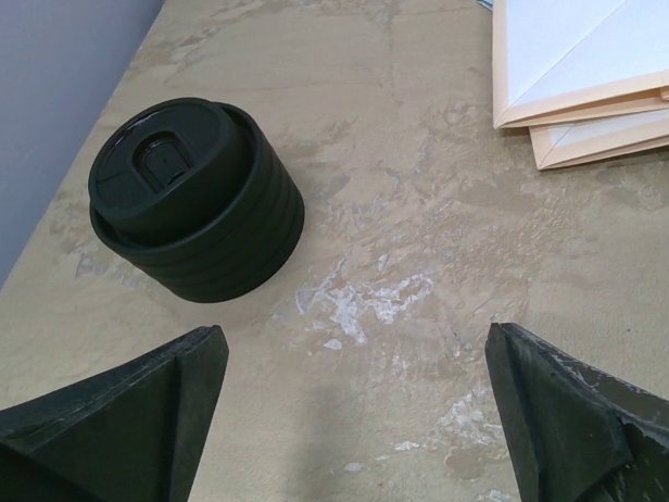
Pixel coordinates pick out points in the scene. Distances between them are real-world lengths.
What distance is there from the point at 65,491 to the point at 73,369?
7.69 inches

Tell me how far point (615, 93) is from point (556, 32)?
0.060 meters

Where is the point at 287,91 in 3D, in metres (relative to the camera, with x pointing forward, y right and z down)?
(0.321, -0.031, -0.107)

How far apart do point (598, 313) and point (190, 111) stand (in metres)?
0.203

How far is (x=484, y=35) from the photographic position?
11.48 inches

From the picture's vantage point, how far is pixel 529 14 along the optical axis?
0.843 feet

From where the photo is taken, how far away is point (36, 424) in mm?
76

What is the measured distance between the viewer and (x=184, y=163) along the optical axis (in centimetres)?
21.3

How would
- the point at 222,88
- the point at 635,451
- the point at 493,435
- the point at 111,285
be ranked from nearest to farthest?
the point at 635,451
the point at 493,435
the point at 111,285
the point at 222,88

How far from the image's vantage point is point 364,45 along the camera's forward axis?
32.4cm

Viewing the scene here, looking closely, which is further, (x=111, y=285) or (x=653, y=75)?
(x=111, y=285)

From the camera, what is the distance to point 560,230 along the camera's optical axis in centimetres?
20.4

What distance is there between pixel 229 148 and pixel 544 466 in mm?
167

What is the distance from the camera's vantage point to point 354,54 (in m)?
0.321

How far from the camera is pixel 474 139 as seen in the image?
0.817 ft

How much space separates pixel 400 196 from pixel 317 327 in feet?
0.266

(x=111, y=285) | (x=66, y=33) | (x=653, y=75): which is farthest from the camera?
(x=66, y=33)

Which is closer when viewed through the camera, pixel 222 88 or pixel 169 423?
pixel 169 423

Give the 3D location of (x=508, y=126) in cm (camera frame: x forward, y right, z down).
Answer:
(22.8, 8.8, -6.3)

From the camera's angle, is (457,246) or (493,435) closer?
(493,435)

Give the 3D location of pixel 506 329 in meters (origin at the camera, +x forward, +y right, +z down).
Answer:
(0.139, 0.053, 0.024)

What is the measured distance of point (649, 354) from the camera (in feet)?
0.544

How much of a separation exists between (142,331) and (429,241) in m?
0.153
